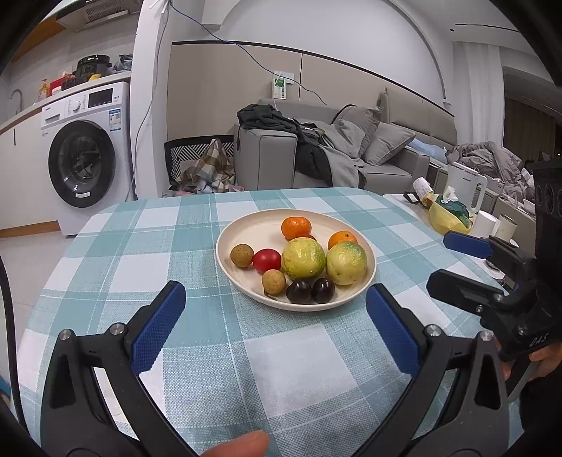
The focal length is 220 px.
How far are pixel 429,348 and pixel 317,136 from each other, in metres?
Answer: 1.425 metres
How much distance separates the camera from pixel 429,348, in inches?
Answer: 2.0 inches
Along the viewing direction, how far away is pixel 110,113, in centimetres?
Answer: 82.6 centimetres
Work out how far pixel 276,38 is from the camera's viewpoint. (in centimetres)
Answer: 139.9 centimetres
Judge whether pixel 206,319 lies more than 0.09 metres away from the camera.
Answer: Yep
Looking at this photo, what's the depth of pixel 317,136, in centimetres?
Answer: 132.6 centimetres
